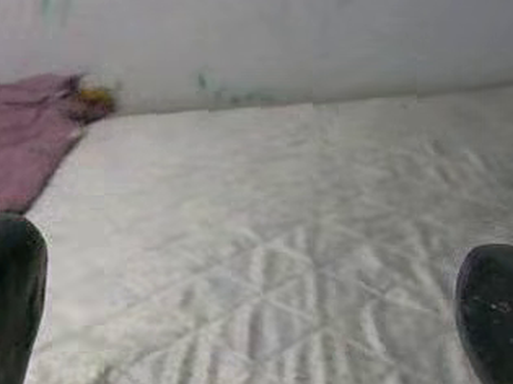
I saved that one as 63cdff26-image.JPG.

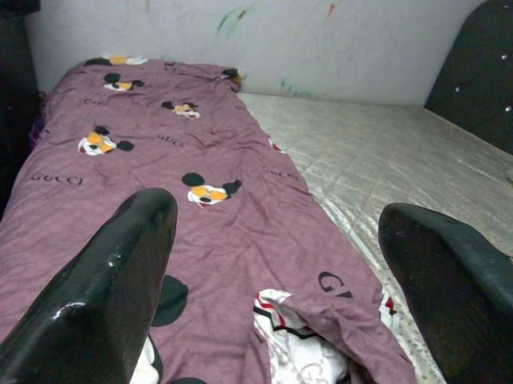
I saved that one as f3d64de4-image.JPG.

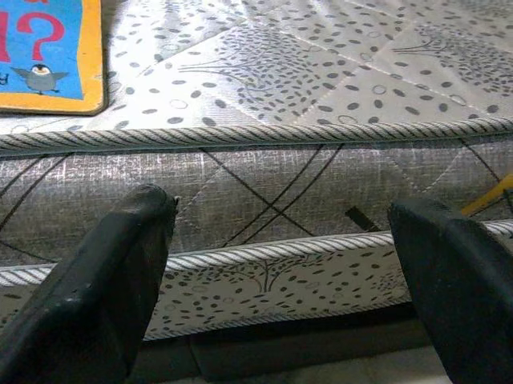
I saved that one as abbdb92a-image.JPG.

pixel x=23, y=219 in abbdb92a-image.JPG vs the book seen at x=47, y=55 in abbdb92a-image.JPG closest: pixel x=23, y=219 in abbdb92a-image.JPG
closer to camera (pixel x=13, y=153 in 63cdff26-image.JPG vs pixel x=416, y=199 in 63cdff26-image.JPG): pixel x=416, y=199 in 63cdff26-image.JPG
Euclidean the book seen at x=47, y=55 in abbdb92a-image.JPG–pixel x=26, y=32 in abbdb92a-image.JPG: 2.3 centimetres
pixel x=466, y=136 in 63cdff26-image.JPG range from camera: 118.5 centimetres
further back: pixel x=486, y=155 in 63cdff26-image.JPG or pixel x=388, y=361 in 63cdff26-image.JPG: pixel x=486, y=155 in 63cdff26-image.JPG
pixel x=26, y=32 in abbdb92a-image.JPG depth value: 21.2 centimetres
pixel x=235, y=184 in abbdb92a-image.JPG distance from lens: 17.7 centimetres
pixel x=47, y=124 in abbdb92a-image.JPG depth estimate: 17.9 centimetres
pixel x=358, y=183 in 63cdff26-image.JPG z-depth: 104.8 centimetres
